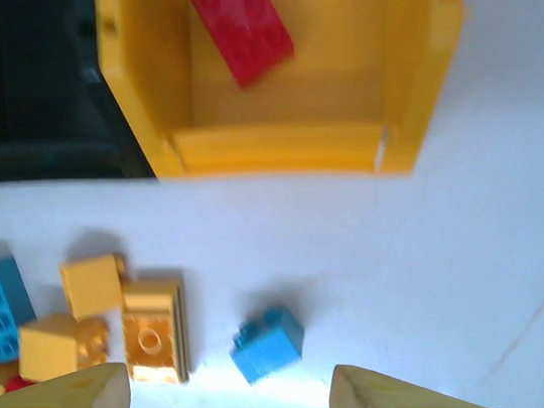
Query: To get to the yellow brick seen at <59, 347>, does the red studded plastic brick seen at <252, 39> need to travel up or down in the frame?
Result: Down.
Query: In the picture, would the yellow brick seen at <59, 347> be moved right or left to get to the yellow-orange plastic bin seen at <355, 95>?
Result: Right.
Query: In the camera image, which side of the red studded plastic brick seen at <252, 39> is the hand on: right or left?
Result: Left.
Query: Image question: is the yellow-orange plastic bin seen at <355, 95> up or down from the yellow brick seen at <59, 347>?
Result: Up.
